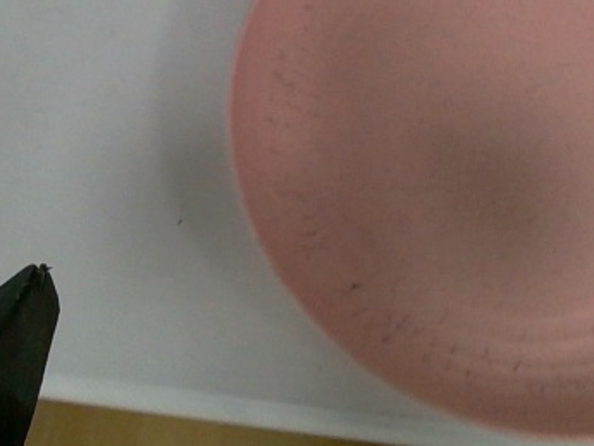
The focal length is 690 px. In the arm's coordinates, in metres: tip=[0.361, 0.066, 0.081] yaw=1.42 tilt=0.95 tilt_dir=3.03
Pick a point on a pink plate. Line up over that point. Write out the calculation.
Pink plate: pixel (527, 143)
Going straight down, the gripper lands at: (298, 368)
Gap right in the picture: about 0.090 m
Gap up in the picture: about 0.084 m
Picture right, in the arm's axes = (cos(yaw), sin(yaw)) = (cos(1.42), sin(1.42)) = (0.150, 0.989)
Picture up, in the arm's axes = (-sin(yaw), cos(yaw)) = (-0.989, 0.150)
Move = gap right * picture right + gap up * picture up = 0.090 * (0.150, 0.989) + 0.084 * (-0.989, 0.150) = (-0.070, 0.102) m
Target = tip + move = (0.361, 0.066) + (-0.070, 0.102) = (0.291, 0.168) m
Distance to move = sqrt((-0.070)^2 + 0.102^2) = 0.124 m
Lined up before moving (within 0.02 m)? 0.124 >= 0.02, so no
